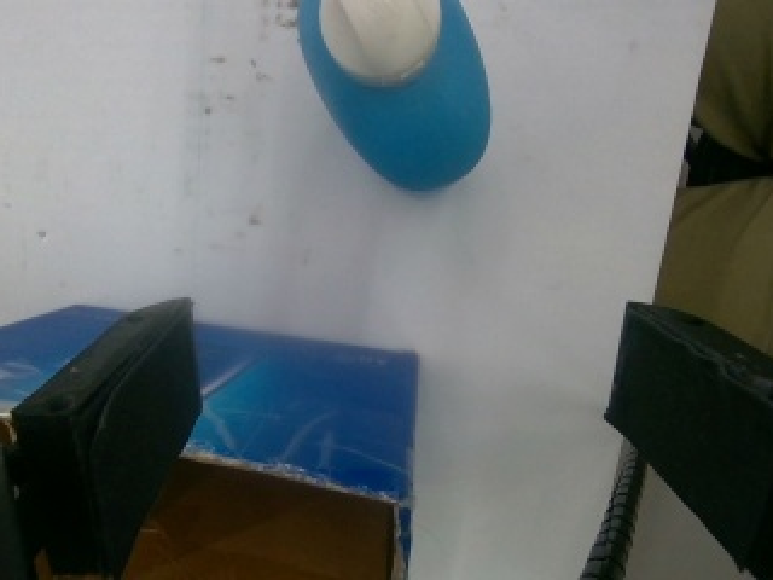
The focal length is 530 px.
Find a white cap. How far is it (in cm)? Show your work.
Pixel: (380, 32)
Edges: (324, 42), (436, 42)
Size in the image = 436 - 324 = 112 px
True size: about 3.0 cm
Distance from the camera = focal length * true size / size in the image = 530 * 3.0 / 112 = 14.2 cm
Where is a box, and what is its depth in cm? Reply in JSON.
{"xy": [286, 501], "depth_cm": 33.0}
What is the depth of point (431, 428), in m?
0.356
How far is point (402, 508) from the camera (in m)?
0.192
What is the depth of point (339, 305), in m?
0.349
